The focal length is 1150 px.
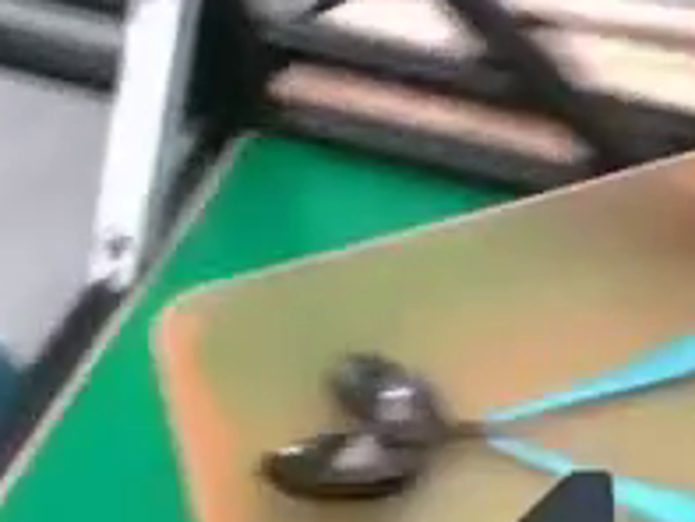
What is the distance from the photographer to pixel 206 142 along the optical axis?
23.83 inches

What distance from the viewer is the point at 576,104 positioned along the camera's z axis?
1.621 ft

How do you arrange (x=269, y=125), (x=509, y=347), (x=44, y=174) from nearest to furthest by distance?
(x=509, y=347), (x=269, y=125), (x=44, y=174)

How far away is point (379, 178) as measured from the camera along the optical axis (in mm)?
576

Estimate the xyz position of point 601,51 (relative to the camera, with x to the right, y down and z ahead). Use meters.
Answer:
(0.138, -0.114, 0.611)

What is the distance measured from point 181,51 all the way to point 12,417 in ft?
0.583

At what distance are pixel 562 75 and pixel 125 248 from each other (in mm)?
218

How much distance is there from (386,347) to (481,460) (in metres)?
0.065

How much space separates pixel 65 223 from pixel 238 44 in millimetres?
1075

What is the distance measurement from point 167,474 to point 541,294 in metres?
0.175

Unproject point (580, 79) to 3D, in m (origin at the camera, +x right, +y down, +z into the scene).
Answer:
(0.102, -0.080, 0.494)

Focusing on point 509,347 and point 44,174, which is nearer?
point 509,347

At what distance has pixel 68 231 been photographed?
158.4 cm

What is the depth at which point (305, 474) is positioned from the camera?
1.501 ft

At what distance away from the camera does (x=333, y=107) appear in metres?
0.593

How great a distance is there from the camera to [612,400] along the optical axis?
0.476m

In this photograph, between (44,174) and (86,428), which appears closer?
(86,428)

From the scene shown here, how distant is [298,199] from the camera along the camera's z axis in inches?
22.65

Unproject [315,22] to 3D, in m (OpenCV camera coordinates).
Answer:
(-0.013, -0.126, 0.628)

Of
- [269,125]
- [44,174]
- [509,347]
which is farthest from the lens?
[44,174]

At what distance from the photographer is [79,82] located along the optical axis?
0.641 meters

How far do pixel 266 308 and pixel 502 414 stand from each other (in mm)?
107
